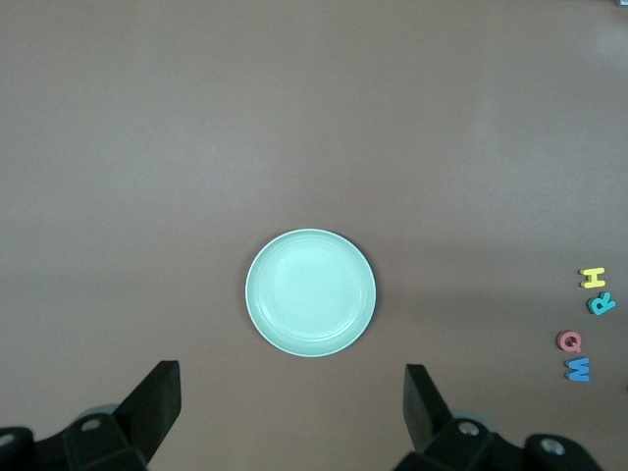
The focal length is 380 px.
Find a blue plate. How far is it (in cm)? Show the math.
Pixel: (310, 282)
Opposite edges: (245, 292), (375, 292)
Span in the image = 375 - 245 = 130 px
Real span ≈ 19.9 cm
Depth = focal length × real span / span in the image = 380 × 19.9 / 130 = 58.2 cm
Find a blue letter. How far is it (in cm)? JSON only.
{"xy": [579, 373], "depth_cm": 60.0}
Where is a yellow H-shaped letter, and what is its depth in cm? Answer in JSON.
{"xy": [592, 274], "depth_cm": 58.4}
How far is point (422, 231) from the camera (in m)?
0.593
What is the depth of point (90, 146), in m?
0.597
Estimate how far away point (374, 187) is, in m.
0.589
